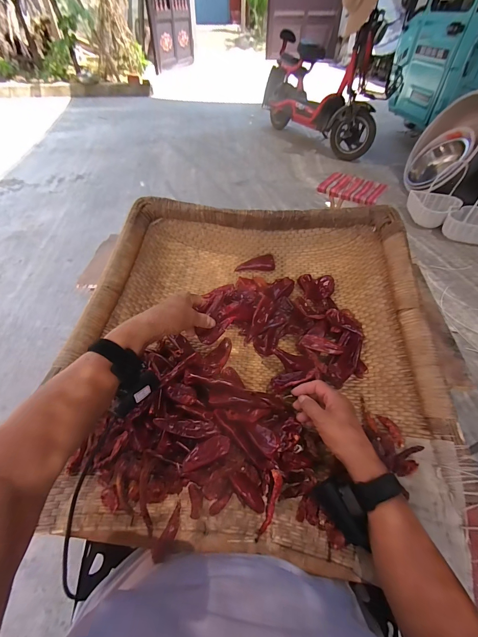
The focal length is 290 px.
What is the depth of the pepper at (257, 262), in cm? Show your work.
Endpoints: (235, 268), (275, 267)
Real size ≈ 9.3 cm
Apparent size = √((275 − 235)² + (268 − 267)²) = 40 px
Distance from the camera = focal length × real size / apparent size = 290 × 9.3 / 40 = 67.4 cm
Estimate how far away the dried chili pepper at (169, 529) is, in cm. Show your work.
Endpoints: (180, 504), (151, 557)
Real size ≈ 7.2 cm
Apparent size = √((180 − 151)² + (557 − 504)²) = 60 px
Distance from the camera = focal length × real size / apparent size = 290 × 7.2 / 60 = 34.8 cm
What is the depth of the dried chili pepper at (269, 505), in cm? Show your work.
Endpoints: (275, 468), (258, 541)
Real size ≈ 9.7 cm
Apparent size = √((275 − 258)² + (541 − 468)²) = 75 px
Distance from the camera = focal length × real size / apparent size = 290 × 9.7 / 75 = 37.5 cm
